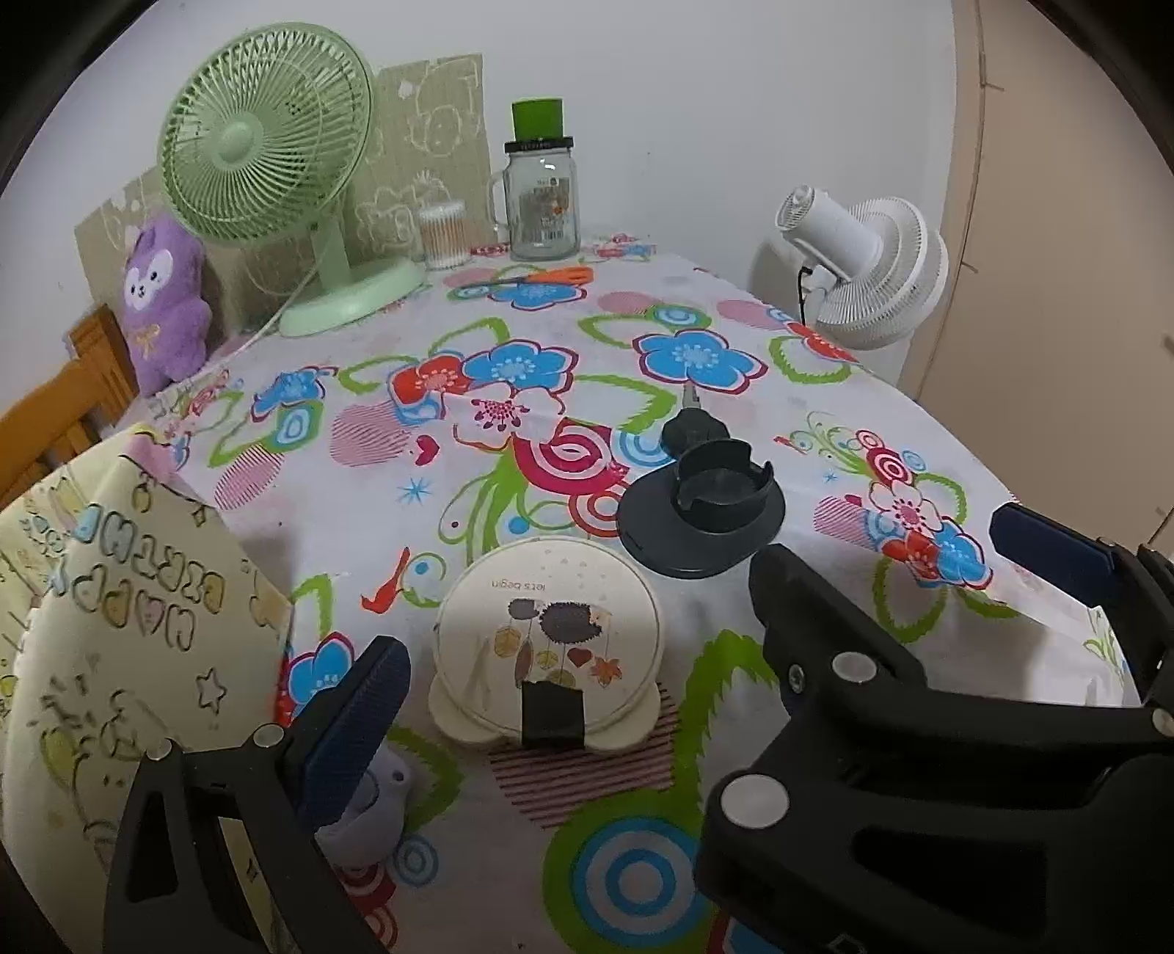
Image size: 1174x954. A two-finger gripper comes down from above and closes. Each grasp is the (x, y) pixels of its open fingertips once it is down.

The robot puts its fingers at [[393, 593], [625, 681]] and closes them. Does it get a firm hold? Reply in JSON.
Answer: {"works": false, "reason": "finger_hits_object"}

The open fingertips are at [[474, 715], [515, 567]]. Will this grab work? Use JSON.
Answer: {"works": false, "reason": "too_narrow"}

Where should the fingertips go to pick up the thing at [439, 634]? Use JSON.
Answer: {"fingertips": [[418, 630], [689, 641]]}

